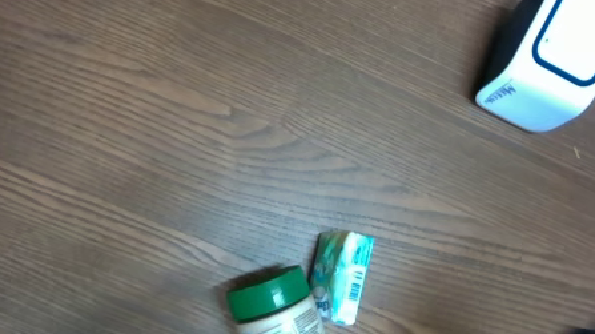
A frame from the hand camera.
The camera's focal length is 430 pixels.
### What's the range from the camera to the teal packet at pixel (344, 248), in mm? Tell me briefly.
The range from the camera to the teal packet at pixel (344, 248) is 355 millimeters.

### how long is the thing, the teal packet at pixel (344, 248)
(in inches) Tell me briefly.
In real life, the teal packet at pixel (344, 248) is about 3 inches long.

